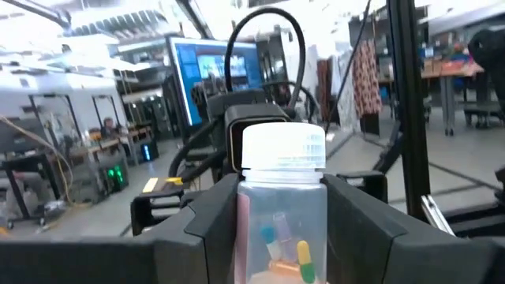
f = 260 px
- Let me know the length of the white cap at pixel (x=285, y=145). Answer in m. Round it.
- 0.03 m
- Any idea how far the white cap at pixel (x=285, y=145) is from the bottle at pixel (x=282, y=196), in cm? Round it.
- 2 cm
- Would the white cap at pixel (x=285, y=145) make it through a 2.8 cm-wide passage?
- yes
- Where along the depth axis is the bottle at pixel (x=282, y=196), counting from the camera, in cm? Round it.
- 9 cm
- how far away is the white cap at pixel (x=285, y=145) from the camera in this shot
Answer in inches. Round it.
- 4 in
